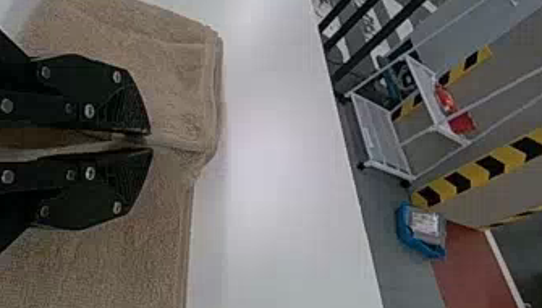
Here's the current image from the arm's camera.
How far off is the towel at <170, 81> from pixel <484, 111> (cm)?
202.8 centimeters
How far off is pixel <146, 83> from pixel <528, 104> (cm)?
187.3 centimeters
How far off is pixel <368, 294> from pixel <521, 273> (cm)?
289.8 centimeters
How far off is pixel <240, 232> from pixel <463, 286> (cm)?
217.0 centimeters
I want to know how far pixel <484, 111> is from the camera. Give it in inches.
75.4 inches
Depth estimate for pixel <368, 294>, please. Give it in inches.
14.7 inches
